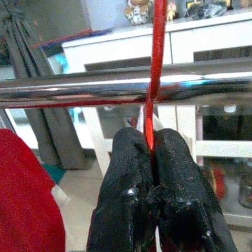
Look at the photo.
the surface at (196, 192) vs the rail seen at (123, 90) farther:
The rail seen at (123, 90).
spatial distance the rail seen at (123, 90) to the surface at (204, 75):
0.041 meters.
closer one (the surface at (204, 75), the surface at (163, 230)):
The surface at (163, 230).
